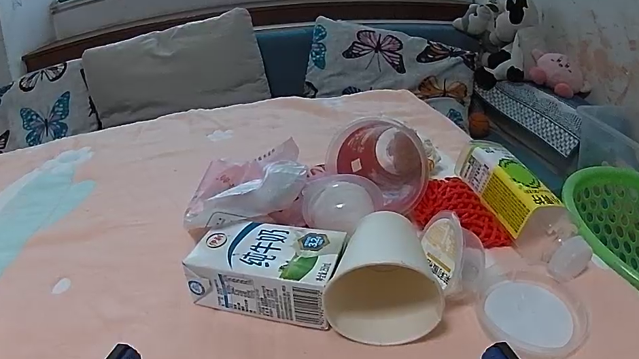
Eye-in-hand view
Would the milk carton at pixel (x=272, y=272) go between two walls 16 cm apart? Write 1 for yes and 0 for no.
1
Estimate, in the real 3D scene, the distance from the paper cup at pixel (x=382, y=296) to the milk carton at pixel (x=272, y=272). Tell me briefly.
Estimated: 7.3 cm.
